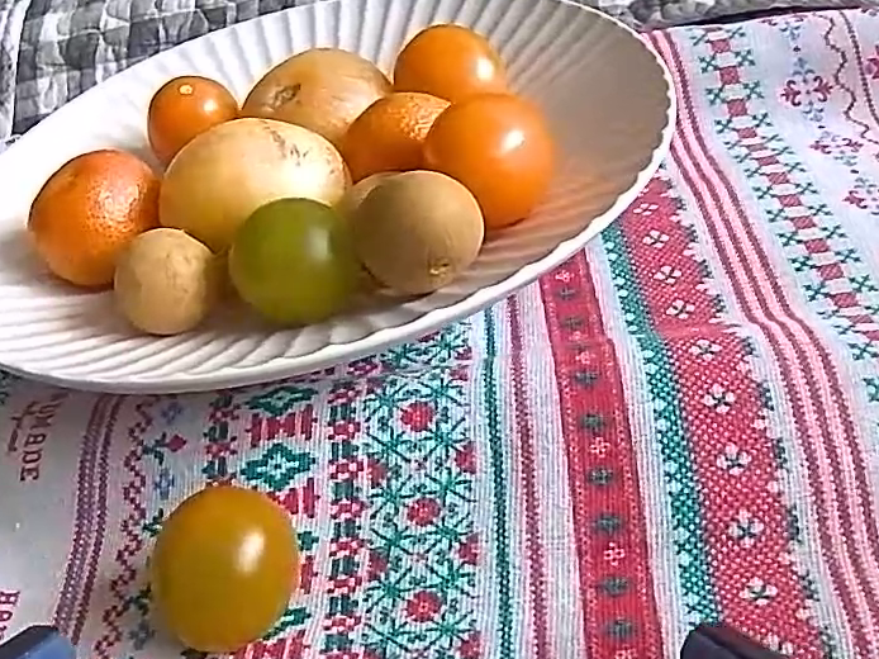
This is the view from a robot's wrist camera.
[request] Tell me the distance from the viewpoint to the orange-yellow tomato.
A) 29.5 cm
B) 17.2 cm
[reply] B
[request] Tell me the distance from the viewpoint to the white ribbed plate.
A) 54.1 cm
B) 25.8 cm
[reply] B
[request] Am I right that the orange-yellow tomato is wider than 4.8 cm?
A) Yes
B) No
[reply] B
